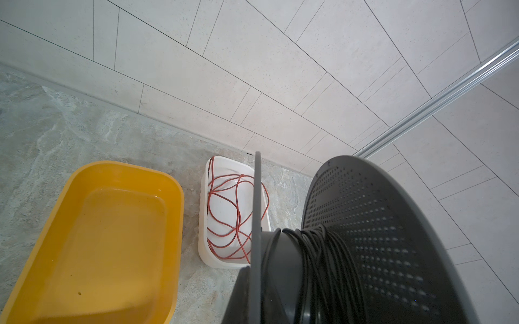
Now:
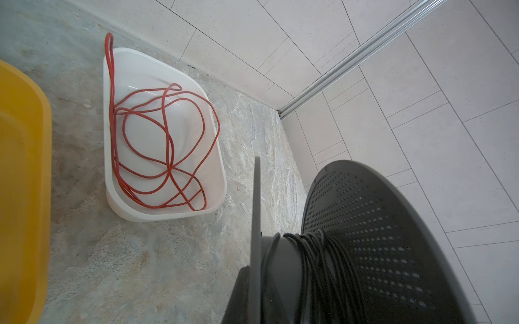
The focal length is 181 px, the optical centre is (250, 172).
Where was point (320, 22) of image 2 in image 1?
[347, 118]
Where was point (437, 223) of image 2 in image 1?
out of view
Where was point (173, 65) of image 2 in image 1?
[238, 156]
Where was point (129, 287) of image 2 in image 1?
[204, 316]
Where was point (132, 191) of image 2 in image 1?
[211, 245]
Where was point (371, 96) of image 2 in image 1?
[409, 168]
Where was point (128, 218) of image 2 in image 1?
[209, 263]
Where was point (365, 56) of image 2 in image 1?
[397, 135]
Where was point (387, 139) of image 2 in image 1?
[435, 211]
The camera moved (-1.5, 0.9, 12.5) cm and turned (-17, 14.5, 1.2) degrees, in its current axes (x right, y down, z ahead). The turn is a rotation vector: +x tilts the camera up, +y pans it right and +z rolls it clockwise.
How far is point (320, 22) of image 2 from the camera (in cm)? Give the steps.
Match in image 1: (347, 118)
Lens distortion: small, but non-square pixels can throw off triangulation
Depth ≈ 48.0 cm
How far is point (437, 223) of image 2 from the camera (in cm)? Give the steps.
Match in image 1: out of view, so can't triangulate
Depth ≈ 49.5 cm
